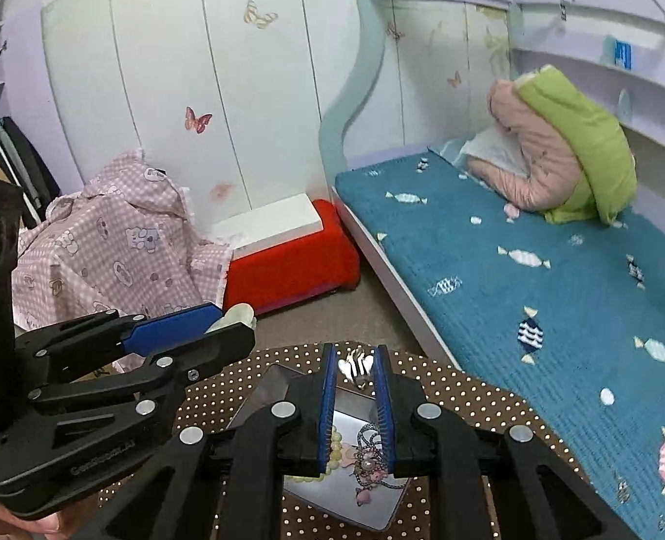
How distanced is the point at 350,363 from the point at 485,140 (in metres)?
1.164

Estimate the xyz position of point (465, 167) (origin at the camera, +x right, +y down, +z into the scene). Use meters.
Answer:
(0.598, -0.475, 1.220)

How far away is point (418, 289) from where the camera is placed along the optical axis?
2.547ft

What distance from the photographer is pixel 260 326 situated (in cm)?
133.5

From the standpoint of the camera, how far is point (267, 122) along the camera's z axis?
1.167m

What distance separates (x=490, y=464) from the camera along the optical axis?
0.192 feet

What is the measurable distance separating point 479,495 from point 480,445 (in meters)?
0.023

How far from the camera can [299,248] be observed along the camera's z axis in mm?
1172

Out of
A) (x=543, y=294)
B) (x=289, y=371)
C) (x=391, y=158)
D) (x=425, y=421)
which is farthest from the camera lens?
(x=391, y=158)

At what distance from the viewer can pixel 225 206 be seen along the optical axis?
4.389 ft

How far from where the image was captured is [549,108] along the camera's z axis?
735 mm

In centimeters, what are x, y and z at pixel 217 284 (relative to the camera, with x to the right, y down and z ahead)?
(-44.8, 5.4, 111.2)

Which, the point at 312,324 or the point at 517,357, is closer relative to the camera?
the point at 517,357

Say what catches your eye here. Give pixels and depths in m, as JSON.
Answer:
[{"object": "pendant", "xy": [237, 315], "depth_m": 0.148}, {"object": "tray", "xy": [378, 507], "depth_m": 0.189}, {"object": "silver winged charm", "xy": [356, 366], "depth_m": 0.294}]

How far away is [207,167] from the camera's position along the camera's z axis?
1204 mm

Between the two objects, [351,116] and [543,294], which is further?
[351,116]

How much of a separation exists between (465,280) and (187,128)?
47.62 inches

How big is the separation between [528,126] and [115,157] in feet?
5.501
